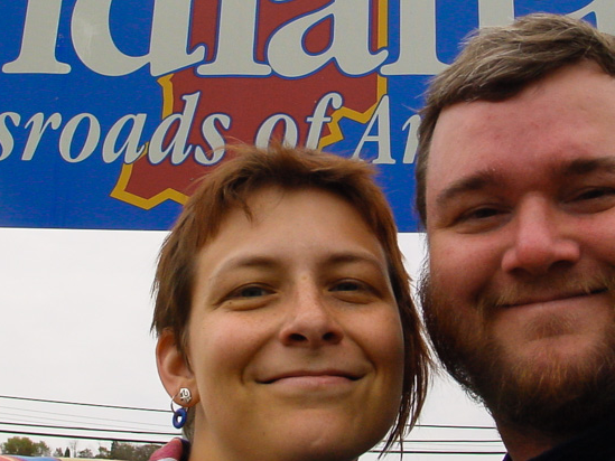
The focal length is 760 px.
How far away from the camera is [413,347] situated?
2136 mm

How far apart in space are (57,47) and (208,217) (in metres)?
1.96

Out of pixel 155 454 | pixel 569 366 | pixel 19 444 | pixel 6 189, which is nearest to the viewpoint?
pixel 569 366

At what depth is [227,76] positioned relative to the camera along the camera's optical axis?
3.41 meters

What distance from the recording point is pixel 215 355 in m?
1.69

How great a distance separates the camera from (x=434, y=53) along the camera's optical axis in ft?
11.1

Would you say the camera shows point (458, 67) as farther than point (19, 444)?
No

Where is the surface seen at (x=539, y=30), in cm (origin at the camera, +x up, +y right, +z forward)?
(49, 57, 188)

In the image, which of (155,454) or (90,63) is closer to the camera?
(155,454)

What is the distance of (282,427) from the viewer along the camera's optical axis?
62.8 inches

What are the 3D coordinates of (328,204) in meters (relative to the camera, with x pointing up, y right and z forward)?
(0.07, 0.05, 1.92)

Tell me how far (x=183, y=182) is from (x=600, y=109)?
194cm

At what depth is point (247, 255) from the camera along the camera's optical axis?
69.7 inches

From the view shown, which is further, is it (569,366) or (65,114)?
(65,114)

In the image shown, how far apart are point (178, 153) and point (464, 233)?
5.92 ft

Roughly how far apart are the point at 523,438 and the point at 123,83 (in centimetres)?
239

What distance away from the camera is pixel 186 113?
3.34m

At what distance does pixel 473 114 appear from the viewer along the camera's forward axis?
1.84m

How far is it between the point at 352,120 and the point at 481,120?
1532 mm

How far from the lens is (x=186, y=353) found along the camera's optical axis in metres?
1.93

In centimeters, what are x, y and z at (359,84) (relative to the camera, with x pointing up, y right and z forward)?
(65, 23, 335)

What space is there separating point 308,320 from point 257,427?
0.25 m

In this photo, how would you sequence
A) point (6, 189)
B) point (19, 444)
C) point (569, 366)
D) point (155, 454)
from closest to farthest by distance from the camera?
point (569, 366), point (155, 454), point (6, 189), point (19, 444)
